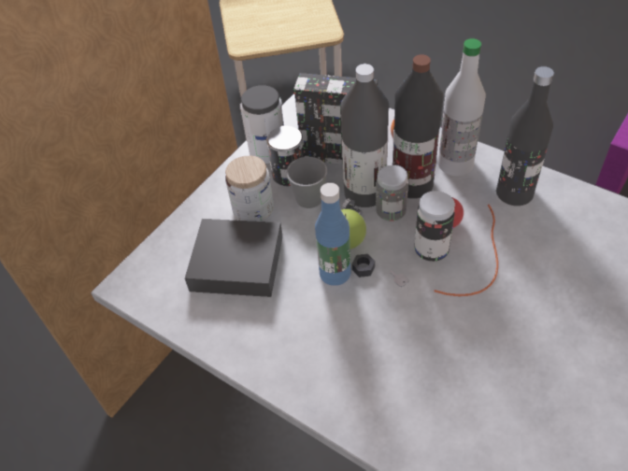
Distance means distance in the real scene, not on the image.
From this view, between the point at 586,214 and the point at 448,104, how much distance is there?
35.3 cm

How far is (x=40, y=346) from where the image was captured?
230.4 cm

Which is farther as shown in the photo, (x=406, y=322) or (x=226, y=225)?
(x=226, y=225)

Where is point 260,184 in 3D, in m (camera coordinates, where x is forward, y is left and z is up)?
(1.306, 0.103, 0.098)

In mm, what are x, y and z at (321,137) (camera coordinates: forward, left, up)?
(1420, -17, 204)

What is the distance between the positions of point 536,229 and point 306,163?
47.4 centimetres

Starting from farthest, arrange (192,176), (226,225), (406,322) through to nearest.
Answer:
(192,176)
(226,225)
(406,322)

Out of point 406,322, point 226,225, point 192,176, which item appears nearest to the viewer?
point 406,322

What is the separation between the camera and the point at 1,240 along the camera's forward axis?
1.46 m

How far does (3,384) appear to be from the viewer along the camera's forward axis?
87.40 inches

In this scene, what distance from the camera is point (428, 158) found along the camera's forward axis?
4.303ft

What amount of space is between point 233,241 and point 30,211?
0.52m

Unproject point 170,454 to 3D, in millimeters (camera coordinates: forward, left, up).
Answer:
(2035, 430, -657)

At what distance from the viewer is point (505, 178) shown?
1.33m

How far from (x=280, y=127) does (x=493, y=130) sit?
5.494 feet

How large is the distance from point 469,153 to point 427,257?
0.837 feet

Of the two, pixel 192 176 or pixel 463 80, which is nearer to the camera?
pixel 463 80

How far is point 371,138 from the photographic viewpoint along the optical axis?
4.070ft

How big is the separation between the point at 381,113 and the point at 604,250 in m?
0.50

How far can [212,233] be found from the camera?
51.56 inches

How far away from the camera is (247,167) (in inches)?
51.74

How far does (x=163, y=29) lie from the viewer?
1613 mm
